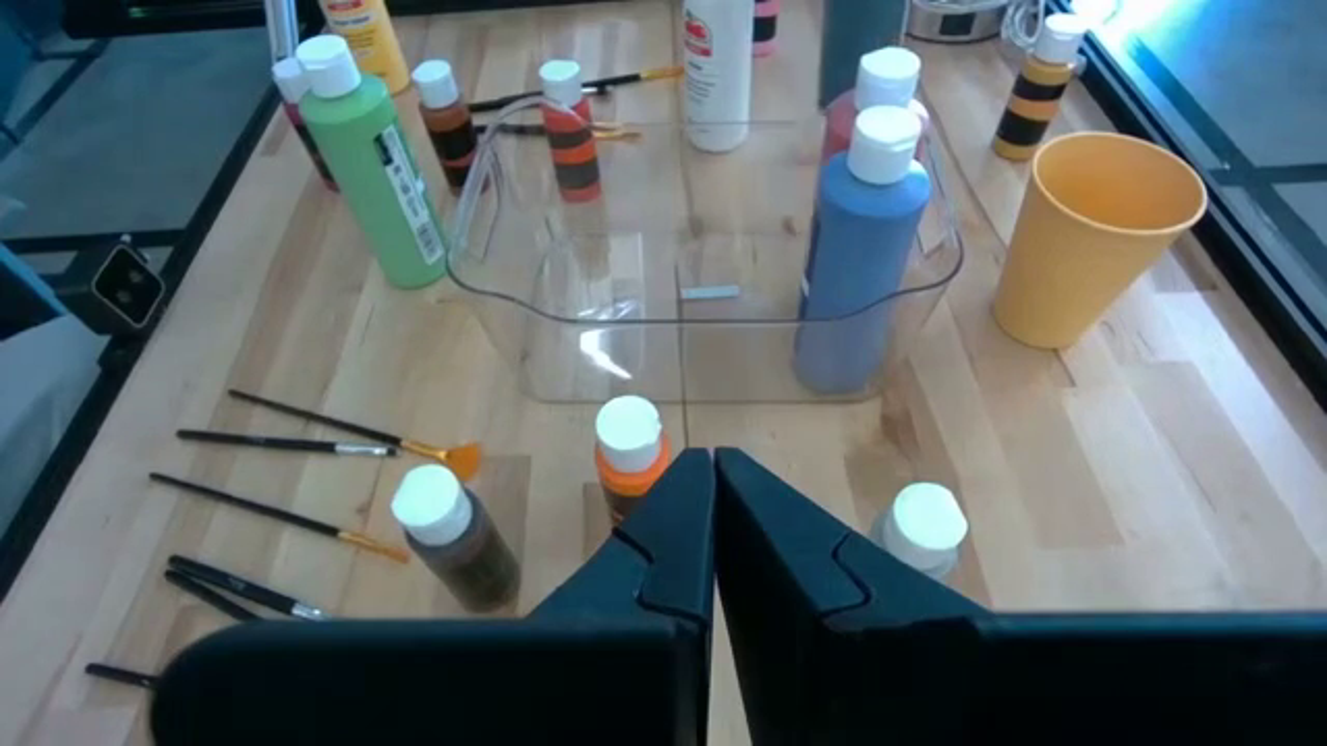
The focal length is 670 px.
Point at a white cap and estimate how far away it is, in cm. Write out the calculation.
Position in the image: (430, 504)
Endpoints: (404, 476), (461, 533)
Apparent size = √((461 − 404)² + (533 − 476)²) = 81 px
Actual size ≈ 3.2 cm
Distance from the camera = focal length × actual size / apparent size = 670 × 3.2 / 81 = 26.5 cm
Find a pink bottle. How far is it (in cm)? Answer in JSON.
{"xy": [892, 65], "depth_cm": 30.4}
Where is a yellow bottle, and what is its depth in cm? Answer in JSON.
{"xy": [380, 44], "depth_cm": 59.4}
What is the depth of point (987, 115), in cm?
55.6
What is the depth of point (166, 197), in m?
1.934
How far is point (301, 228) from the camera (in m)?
0.517
